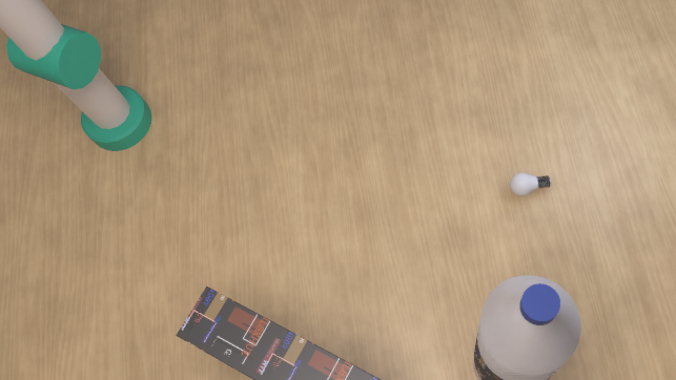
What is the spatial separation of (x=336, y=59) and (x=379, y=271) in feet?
1.093

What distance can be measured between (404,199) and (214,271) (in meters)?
0.268

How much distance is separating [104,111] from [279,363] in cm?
45.7

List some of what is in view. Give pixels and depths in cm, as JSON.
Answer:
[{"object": "bottle", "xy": [524, 336], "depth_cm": 54.7}, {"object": "box", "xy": [287, 364], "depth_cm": 68.5}, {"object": "bulb", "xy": [528, 183], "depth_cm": 85.7}]

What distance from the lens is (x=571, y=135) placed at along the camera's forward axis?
90.3 cm

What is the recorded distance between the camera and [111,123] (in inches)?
38.12

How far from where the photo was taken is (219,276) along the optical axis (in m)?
0.904

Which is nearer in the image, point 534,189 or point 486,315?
point 486,315

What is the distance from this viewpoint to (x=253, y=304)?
0.881 metres

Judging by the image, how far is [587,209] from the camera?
860 mm

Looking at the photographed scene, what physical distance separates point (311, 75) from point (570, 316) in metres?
0.572

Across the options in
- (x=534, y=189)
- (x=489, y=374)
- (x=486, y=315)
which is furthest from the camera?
(x=534, y=189)

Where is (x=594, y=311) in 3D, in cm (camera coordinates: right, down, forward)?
(31.4, 14.8, 80.8)

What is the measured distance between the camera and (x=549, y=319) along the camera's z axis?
512 millimetres

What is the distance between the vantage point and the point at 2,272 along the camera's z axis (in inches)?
37.62

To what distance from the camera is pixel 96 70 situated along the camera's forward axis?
87.5 centimetres

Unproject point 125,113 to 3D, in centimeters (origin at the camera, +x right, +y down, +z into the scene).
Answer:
(-29.7, -10.7, 97.7)
